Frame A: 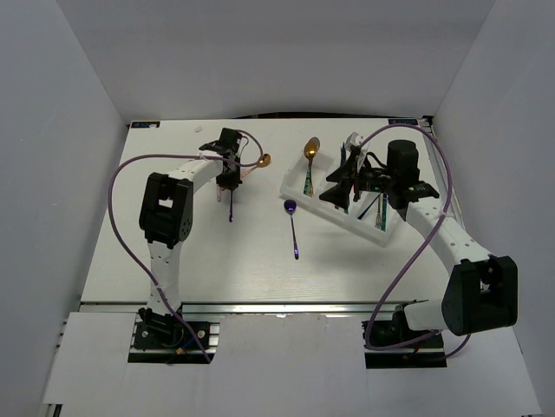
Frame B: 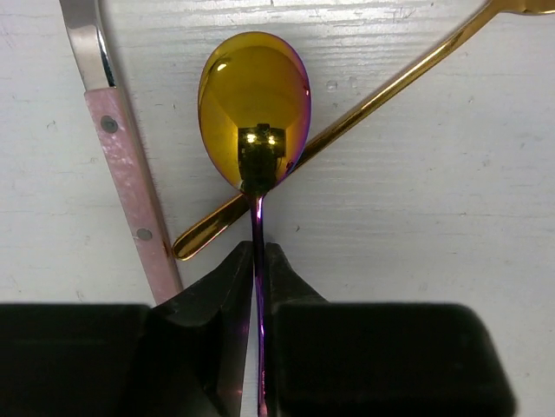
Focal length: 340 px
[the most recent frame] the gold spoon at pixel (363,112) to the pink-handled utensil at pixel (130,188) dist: 9.6 centimetres
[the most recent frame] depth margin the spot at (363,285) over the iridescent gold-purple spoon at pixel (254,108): 5.2 centimetres
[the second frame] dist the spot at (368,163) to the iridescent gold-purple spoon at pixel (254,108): 5.4 centimetres
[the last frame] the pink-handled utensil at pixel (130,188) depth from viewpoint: 13.6 centimetres
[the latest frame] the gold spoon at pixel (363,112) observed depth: 12.8 centimetres
